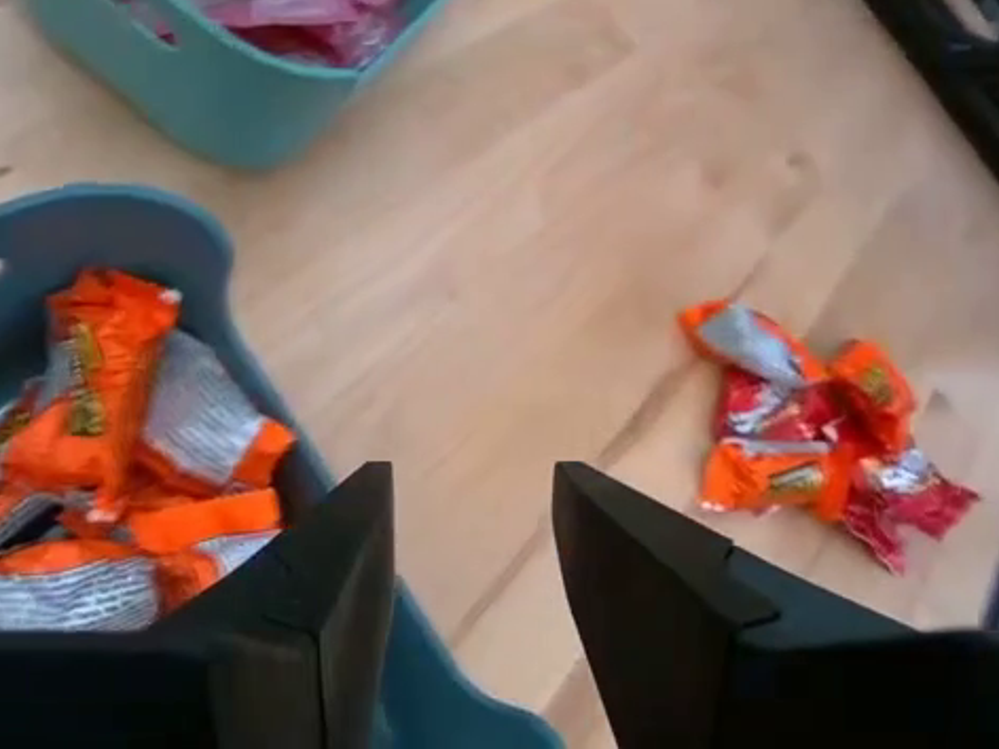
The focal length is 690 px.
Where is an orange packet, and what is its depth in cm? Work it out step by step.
Pixel: (70, 451)
Edges: (61, 491), (122, 273)
Size in the image = sqrt((122 - 61)^2 + (491 - 273)^2) = 226 px
True size ≈ 6.1 cm
Distance from the camera = focal length * true size / size in the image = 690 * 6.1 / 226 = 18.6 cm
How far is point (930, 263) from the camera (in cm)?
48.0
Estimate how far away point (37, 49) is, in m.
0.250
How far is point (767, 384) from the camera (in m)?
0.346
